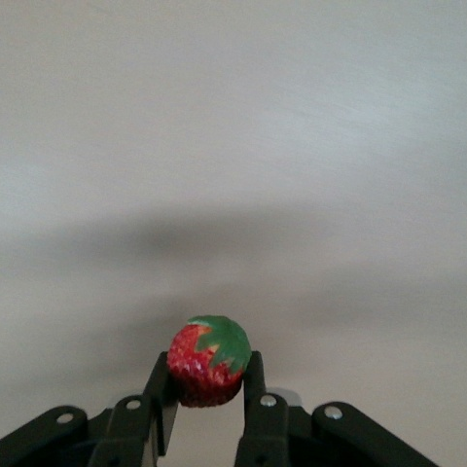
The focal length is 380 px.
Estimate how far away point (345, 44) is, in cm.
20.4
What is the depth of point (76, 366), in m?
0.24
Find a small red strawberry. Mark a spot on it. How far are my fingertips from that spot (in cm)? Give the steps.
Where the fingertips would meet: pixel (210, 372), depth ≈ 16.4 cm
Small red strawberry: pixel (209, 352), depth ≈ 13.7 cm
Ahead = object depth - fingertip depth = 13.7 - 16.4 = -2.7 cm
Right of the fingertips ≈ 0.2 cm
Down from the fingertips ≈ -1.7 cm
Total distance = √(ahead² + right² + down²) = √((-2.7)² + 0.2² + (-1.7)²) = 3.2 cm
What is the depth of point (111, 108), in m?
0.22
